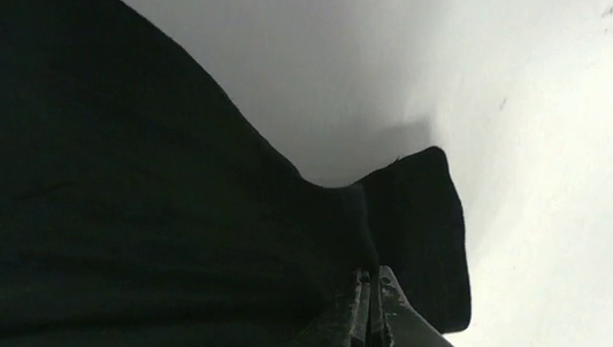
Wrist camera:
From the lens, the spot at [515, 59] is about 0.184 meters away.
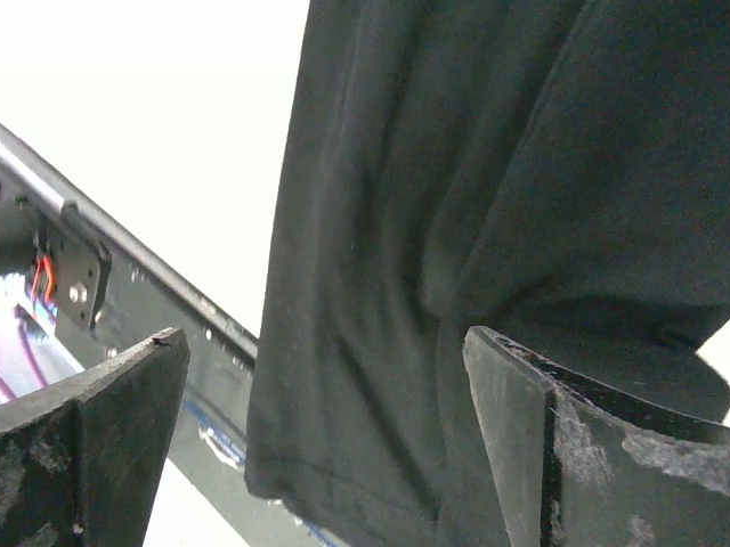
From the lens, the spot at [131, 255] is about 0.319 meters away.
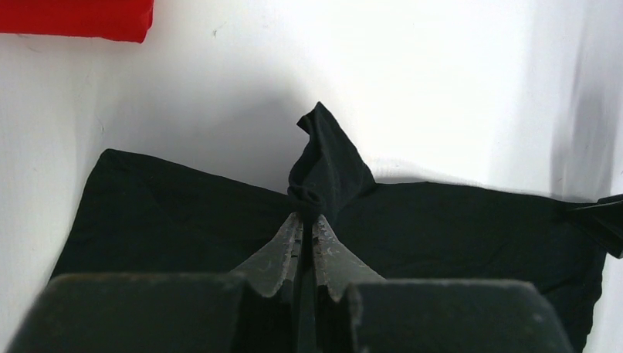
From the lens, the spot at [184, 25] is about 0.262 meters away.
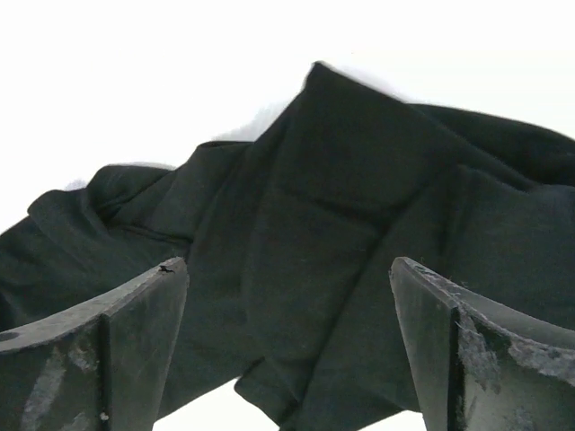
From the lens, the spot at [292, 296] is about 0.237 meters away.
